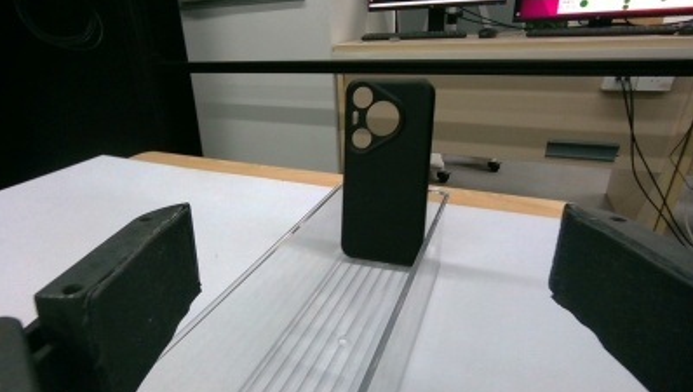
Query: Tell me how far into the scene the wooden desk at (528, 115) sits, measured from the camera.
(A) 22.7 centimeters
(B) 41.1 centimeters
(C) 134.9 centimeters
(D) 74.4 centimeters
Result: C
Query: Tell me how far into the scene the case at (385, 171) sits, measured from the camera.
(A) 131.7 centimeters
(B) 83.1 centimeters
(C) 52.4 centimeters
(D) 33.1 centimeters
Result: D
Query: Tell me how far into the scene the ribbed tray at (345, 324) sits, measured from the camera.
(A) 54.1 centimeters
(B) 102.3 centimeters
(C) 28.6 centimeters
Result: C
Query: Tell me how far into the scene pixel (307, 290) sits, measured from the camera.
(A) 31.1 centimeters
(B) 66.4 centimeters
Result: A
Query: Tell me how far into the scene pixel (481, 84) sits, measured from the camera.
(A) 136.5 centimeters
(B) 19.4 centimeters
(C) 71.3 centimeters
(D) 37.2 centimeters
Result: A
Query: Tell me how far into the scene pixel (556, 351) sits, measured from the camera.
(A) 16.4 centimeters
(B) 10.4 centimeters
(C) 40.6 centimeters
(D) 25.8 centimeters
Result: D
